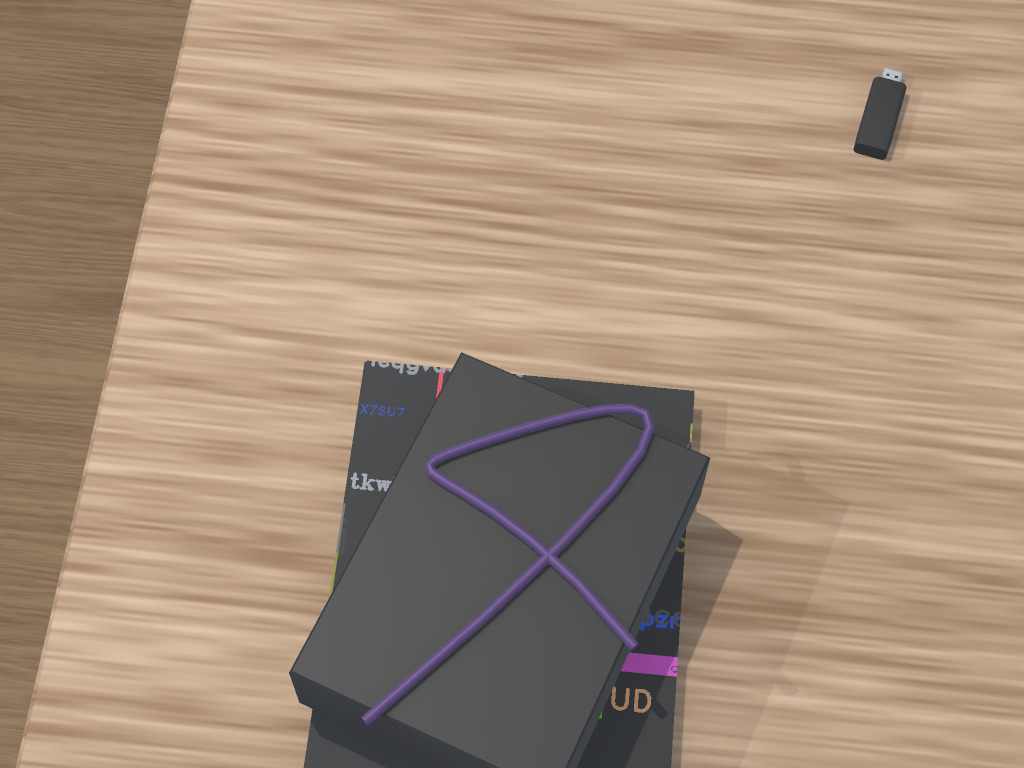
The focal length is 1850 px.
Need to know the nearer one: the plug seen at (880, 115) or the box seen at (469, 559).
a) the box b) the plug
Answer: a)
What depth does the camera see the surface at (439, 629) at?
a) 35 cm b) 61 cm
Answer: b)
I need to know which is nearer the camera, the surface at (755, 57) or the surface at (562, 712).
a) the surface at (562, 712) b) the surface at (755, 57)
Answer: a)
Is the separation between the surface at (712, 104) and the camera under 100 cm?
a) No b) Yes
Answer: b)
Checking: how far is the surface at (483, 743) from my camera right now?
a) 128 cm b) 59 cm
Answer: b)
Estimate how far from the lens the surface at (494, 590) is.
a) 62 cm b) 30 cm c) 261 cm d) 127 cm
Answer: a)
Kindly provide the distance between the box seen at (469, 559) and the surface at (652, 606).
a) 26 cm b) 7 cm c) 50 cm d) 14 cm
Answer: b)
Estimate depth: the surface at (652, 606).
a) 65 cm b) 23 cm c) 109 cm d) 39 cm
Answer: a)
